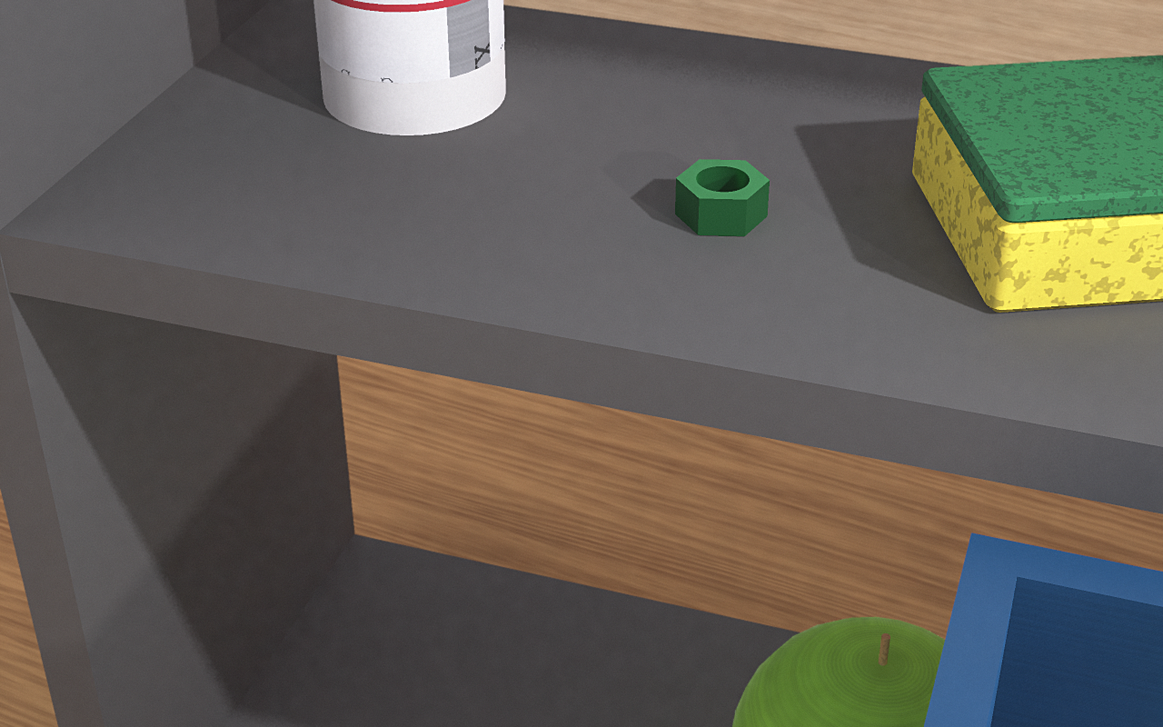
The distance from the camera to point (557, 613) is 64.3 centimetres.
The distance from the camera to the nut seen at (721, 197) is 41.7 centimetres.
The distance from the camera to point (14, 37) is 41.9 centimetres.
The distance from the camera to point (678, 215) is 43.0 centimetres.
